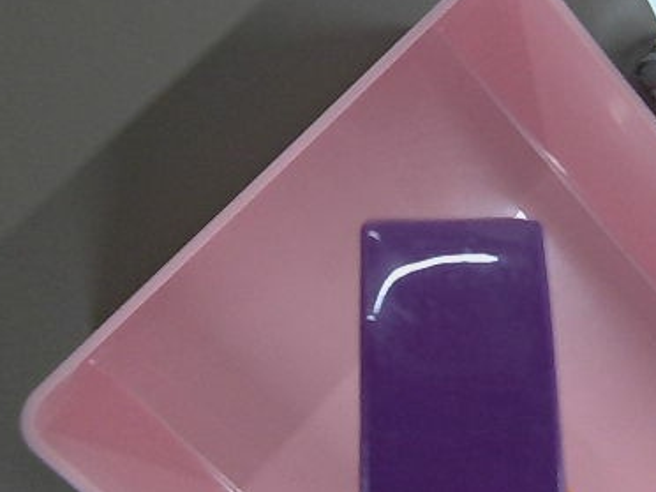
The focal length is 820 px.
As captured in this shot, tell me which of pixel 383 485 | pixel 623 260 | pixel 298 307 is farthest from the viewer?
pixel 623 260

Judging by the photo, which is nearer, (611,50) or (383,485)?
(383,485)

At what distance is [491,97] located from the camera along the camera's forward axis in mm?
404

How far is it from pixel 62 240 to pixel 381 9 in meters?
0.183

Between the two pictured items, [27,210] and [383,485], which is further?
[27,210]

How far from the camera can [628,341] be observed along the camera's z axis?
434 millimetres

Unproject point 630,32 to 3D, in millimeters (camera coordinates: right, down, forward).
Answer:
(158, -112, 414)

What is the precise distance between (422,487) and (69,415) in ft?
0.744

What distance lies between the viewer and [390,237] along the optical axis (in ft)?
0.427

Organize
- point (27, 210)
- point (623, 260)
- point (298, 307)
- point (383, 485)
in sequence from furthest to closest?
point (623, 260), point (298, 307), point (27, 210), point (383, 485)

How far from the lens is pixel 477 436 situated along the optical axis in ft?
0.398

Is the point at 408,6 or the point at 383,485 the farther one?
the point at 408,6

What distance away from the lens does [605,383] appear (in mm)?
434

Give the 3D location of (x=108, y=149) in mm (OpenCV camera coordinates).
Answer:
(-98, -44, 376)

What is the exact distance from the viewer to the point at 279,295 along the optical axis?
395mm

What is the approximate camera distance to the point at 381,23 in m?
0.393

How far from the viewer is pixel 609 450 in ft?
1.438

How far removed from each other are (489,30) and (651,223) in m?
0.120

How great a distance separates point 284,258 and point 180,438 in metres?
0.095

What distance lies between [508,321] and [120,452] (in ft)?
0.793

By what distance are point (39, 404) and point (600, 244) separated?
28.3 cm

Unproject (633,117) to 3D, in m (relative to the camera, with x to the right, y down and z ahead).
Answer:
(0.123, -0.051, 0.318)

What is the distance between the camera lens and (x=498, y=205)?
41.2 centimetres
